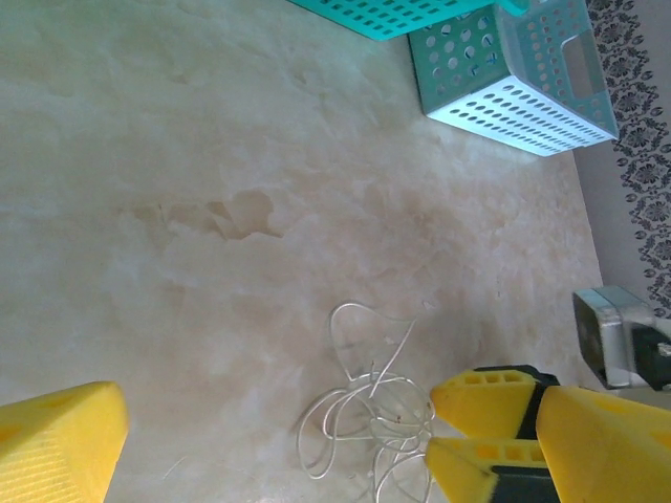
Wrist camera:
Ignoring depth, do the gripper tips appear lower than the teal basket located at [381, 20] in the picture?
yep
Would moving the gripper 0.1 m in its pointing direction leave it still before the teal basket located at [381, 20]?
yep
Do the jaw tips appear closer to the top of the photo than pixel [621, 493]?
yep
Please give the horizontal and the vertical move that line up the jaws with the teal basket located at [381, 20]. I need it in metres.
right: 0.035 m, then up: 0.094 m
